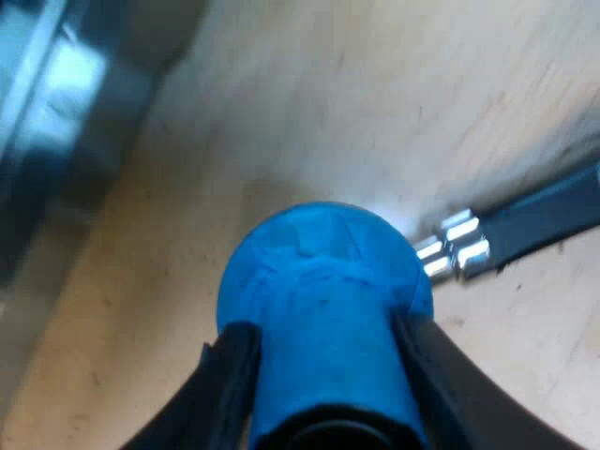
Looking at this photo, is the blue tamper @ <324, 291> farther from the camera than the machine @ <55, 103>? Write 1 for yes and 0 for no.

0

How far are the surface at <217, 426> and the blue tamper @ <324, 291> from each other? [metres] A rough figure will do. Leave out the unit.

0.04

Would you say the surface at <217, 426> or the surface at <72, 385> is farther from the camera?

surface at <72, 385>

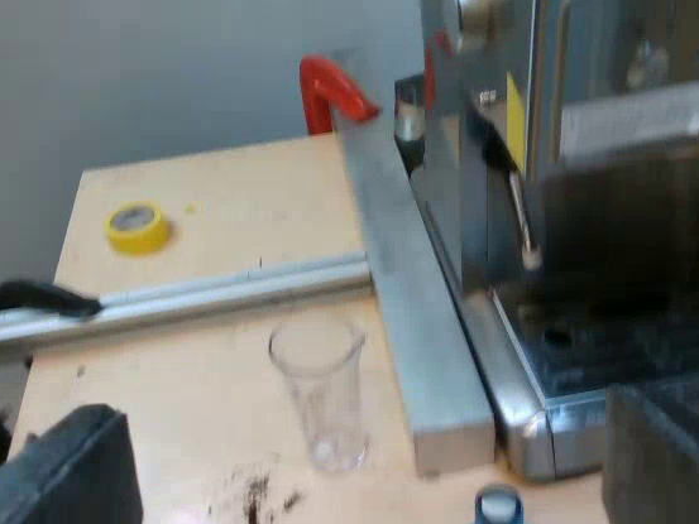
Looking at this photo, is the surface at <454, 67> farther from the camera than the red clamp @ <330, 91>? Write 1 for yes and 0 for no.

0

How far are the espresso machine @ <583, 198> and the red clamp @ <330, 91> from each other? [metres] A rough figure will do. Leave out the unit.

0.35

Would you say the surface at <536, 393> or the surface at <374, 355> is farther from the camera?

surface at <374, 355>

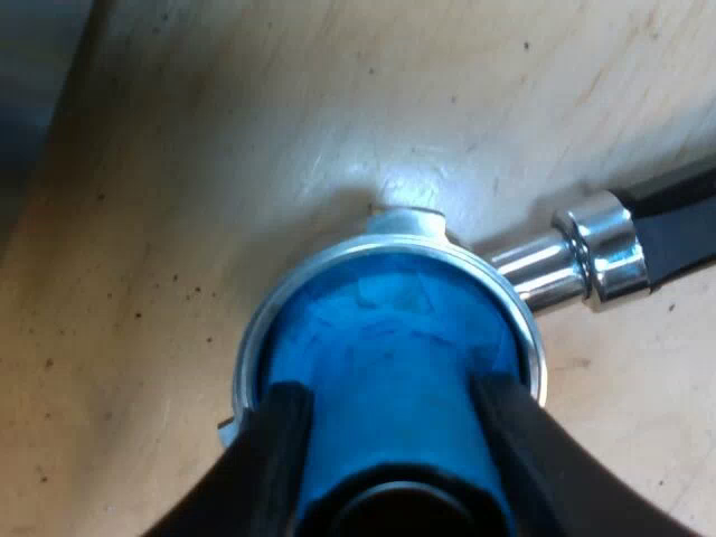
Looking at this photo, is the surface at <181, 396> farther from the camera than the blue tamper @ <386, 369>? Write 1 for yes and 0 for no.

1

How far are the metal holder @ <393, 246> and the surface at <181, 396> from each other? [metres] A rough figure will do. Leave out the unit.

0.07

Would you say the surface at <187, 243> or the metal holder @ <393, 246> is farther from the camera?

surface at <187, 243>

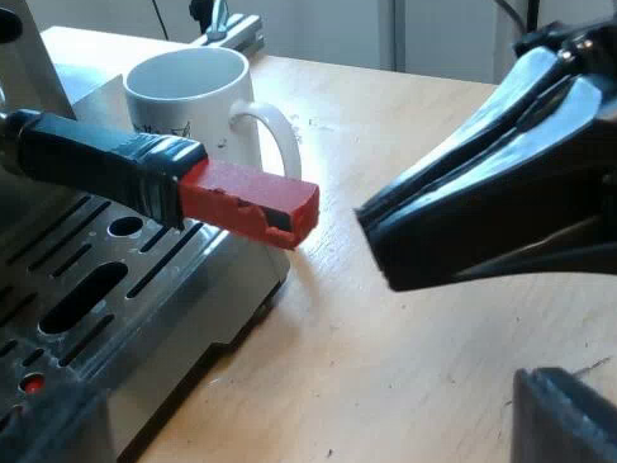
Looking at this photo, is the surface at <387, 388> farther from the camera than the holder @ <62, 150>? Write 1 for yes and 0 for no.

1

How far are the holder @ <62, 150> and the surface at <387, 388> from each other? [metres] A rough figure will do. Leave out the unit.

0.19

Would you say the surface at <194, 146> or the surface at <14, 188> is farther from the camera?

surface at <14, 188>

